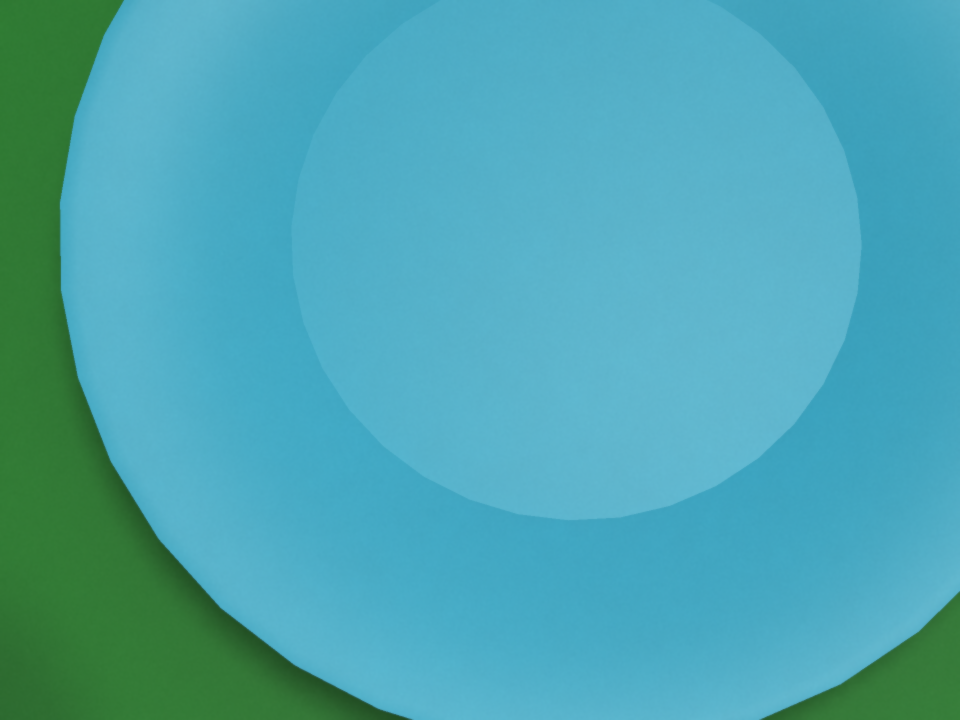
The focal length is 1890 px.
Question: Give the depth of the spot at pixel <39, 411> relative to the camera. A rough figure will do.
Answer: Approximately 0.35 metres.

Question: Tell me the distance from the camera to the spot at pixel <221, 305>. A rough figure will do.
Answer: Approximately 0.34 metres.

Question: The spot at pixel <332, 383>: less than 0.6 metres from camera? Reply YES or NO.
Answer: YES.

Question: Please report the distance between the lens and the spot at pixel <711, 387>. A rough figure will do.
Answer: Approximately 0.34 metres.

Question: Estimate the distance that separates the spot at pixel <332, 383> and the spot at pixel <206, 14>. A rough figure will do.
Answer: Approximately 0.07 metres.

